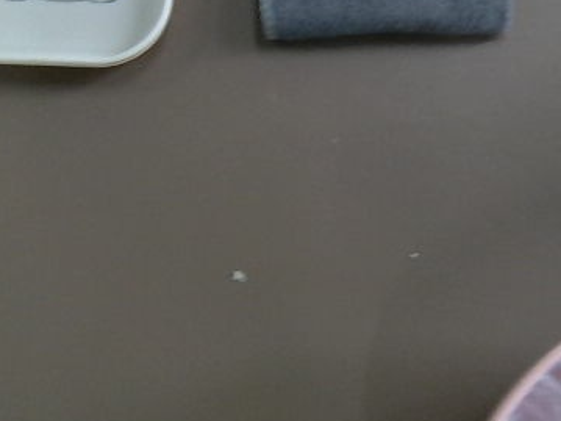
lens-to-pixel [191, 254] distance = 0.35 meters
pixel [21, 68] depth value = 0.37 meters
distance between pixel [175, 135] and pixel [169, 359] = 0.11 meters
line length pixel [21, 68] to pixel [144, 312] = 0.14 meters
